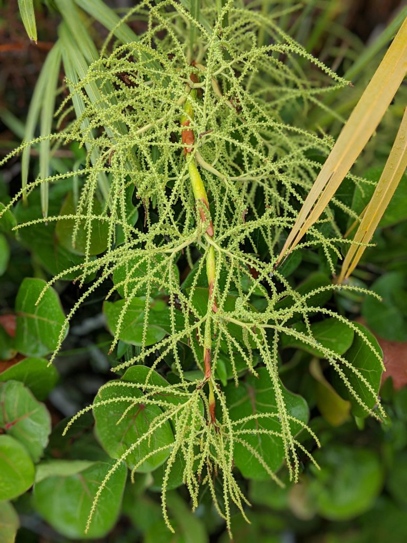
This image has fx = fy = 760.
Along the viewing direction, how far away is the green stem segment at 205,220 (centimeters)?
Around 73.2 centimeters.
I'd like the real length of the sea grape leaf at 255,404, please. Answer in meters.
I'd put the sea grape leaf at 255,404 at 0.128 meters.
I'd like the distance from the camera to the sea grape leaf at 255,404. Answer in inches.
Maybe 34.6 inches.
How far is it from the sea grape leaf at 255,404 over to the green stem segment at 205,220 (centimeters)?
25.7 centimeters or so.
